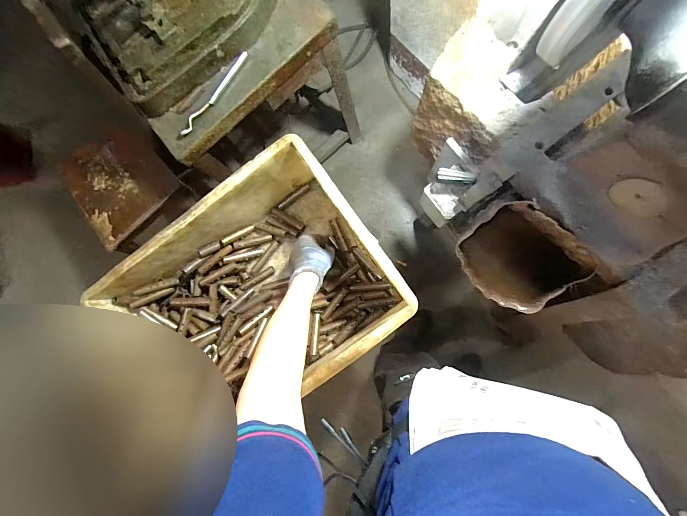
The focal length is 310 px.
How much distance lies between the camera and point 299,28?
733 mm

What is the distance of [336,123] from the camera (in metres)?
1.379

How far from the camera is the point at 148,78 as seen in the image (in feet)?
2.366

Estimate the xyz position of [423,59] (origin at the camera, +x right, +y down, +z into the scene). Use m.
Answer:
(0.273, -0.679, 1.069)

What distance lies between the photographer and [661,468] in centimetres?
108.4

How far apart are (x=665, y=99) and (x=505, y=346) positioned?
1.090m

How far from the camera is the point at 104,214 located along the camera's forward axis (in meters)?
1.033

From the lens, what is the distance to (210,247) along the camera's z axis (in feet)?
2.021

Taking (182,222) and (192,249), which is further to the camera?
(192,249)

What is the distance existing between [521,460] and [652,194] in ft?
1.257

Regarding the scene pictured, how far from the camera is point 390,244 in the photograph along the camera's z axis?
1282mm

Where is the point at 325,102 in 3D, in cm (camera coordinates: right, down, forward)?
(-7.2, -61.6, 124.3)

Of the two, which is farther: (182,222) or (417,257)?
(417,257)

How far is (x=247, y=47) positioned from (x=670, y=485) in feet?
6.136

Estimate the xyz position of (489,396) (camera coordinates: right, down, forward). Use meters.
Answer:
(0.225, 0.214, 0.483)

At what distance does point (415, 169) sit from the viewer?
1268 millimetres

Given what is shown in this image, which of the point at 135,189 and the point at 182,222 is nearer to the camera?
the point at 182,222

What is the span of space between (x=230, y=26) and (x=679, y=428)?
185.4cm

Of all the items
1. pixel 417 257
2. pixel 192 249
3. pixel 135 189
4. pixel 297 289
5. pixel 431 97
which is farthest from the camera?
pixel 417 257

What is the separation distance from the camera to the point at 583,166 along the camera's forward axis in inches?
17.88

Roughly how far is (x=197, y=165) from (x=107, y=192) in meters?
0.480

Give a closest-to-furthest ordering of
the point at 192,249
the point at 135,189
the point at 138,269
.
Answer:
the point at 138,269
the point at 192,249
the point at 135,189

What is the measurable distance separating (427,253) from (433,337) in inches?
12.86
